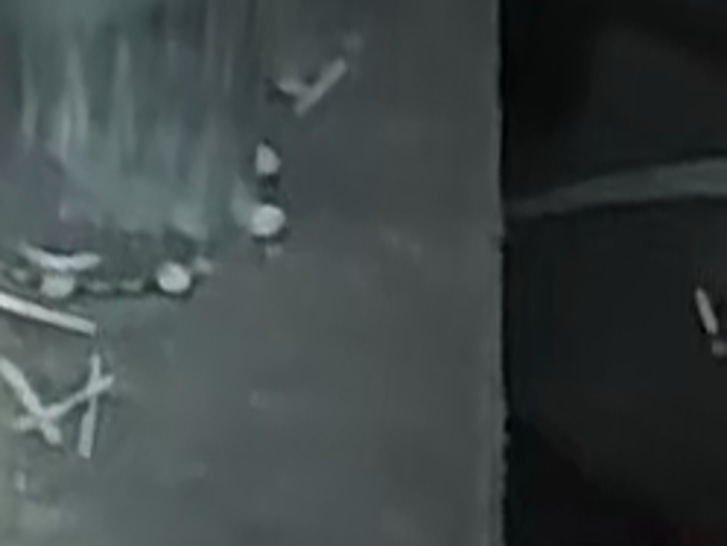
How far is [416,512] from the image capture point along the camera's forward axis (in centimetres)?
54.0

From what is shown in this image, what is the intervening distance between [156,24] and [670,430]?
36.4 centimetres

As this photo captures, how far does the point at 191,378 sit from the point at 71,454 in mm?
46

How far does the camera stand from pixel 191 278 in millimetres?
606

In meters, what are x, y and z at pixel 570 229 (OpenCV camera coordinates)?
(0.083, -0.017, 0.886)

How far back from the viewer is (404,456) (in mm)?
552

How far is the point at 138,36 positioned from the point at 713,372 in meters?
0.354

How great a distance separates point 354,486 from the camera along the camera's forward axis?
0.543 metres

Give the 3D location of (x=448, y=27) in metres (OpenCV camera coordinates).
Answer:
(0.026, -0.077, 0.695)

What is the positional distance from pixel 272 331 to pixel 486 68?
0.478ft

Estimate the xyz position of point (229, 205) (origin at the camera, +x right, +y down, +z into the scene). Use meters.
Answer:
(-0.037, -0.019, 0.605)

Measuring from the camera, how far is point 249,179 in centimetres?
62.4

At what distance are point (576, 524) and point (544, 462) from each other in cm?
5.3

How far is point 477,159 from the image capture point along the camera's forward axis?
2.190 feet

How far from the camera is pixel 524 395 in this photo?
0.817 metres

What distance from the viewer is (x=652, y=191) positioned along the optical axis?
0.869 metres

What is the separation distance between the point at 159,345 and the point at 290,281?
0.046 m

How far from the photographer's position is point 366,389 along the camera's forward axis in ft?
1.886
